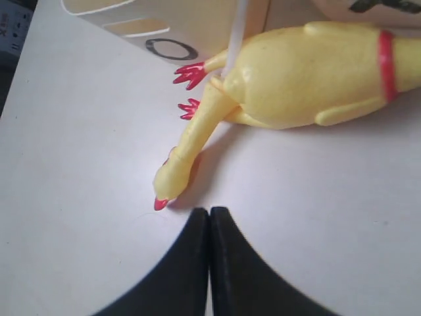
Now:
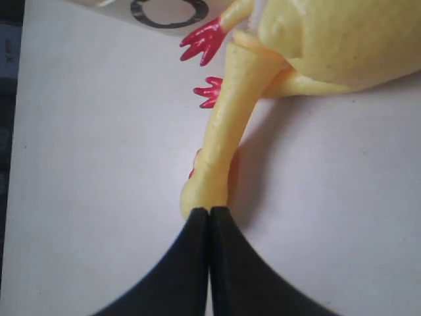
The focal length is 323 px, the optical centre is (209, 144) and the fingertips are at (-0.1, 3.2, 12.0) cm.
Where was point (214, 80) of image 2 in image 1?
[194, 101]
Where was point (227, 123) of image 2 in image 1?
[198, 132]
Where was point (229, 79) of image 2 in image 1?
[204, 104]
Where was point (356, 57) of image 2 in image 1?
[272, 111]
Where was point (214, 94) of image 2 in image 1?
[192, 111]
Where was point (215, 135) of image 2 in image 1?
[188, 139]
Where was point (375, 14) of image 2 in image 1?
[281, 92]
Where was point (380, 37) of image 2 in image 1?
[283, 104]
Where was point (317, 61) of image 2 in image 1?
[252, 108]
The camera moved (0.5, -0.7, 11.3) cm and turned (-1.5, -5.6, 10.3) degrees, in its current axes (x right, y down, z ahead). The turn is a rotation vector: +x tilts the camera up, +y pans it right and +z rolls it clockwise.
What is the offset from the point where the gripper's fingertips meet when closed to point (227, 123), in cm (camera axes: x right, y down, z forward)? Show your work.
Match in image 1: (198, 132)
Lens distortion: small
Without the rotation = (198, 132) rotated by (1.5, 5.6, -10.3) degrees = (227, 123)
Parallax in x = 227 - 227 = 0 px, too small to triangulate
Estimated depth: about 21.5 cm
Right of the camera = (x - centre x) * depth / focal length = (227 - 209) * 21.5 / 323 = 1.2 cm
Down from the camera = (y - centre y) * depth / focal length = (123 - 144) * 21.5 / 323 = -1.4 cm
Offset = (right, down, depth) - fingertips = (1.2, -1.4, 21.5) - (-0.1, 3.2, 12.0) = (1.3, -4.6, 9.5) cm
Would the fingertips close on that exact spot? no
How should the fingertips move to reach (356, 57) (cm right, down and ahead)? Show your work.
Match in image 1: (272, 111)
Lens distortion: small
Without the rotation = (272, 111) rotated by (1.5, 5.6, -10.3) degrees = (298, 88)
Parallax in x = 298 - 356 = -58 px
Pixels from centre = 298 - 209 = 89 px
Depth = (focal length * move right - pixels from centre * move ahead) / parallax = (323 * 0.5 - 89 * 11.3) / (-58) = (161.5 - 1005.7) / (-58) = -844.2 / (-58) = 14.6 cm
Right of the camera = (x - centre x) * depth / focal length = (356 - 209) * 14.6 / 323 = 6.6 cm
Down from the camera = (y - centre y) * depth / focal length = (57 - 144) * 14.6 / 323 = -3.9 cm
Offset = (right, down, depth) - fingertips = (6.6, -3.9, 14.6) - (-0.1, 3.2, 12.0) = (6.7, -7.1, 2.6) cm
Would the fingertips close on that exact spot? no
